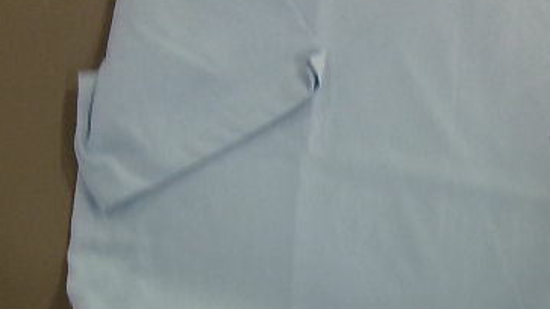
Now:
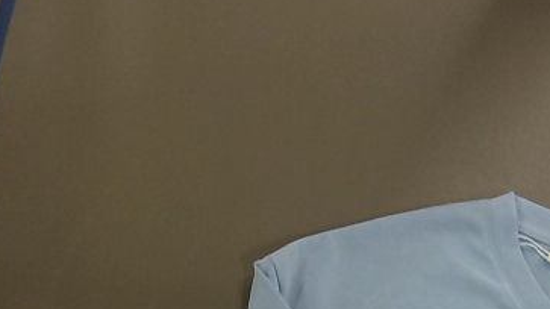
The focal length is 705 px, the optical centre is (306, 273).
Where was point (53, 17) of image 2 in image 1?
out of view
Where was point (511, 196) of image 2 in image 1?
out of view
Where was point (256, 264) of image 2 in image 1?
out of view
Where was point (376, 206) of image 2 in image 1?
out of view
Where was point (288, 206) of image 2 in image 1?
out of view
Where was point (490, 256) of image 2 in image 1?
out of view
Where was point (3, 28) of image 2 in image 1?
out of view
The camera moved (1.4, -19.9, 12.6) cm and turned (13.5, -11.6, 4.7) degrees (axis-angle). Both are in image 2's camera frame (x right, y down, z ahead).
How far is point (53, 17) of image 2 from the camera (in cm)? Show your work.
In image 1: out of view, so can't triangulate
Estimated depth ≈ 44.8 cm
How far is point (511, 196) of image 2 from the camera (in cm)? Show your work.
In image 1: out of view, so can't triangulate
Estimated depth ≈ 44.4 cm
